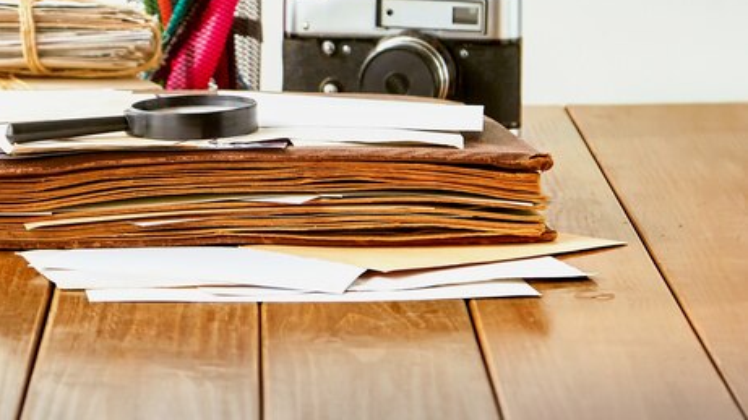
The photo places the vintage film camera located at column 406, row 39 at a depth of 55 in.
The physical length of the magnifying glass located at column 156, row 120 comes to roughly 5 in.
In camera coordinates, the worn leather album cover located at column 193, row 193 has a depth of 47 in.
